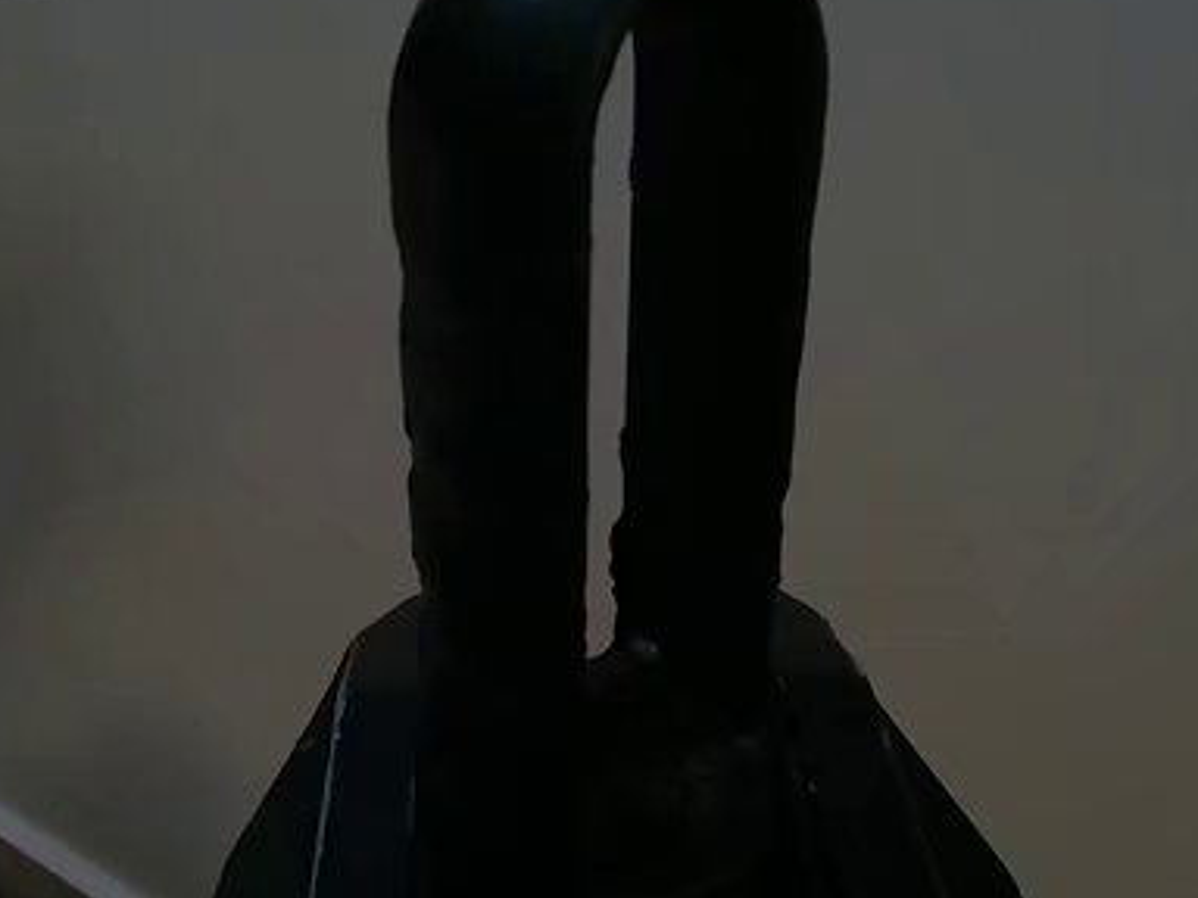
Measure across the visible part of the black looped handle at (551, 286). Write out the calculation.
True size ~ 2.2 cm
Endpoints: (407, 286), (806, 286)
Apparent size = 806 - 407 = 399 px
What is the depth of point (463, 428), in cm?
6.6
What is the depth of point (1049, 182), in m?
0.307
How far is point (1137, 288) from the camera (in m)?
0.308
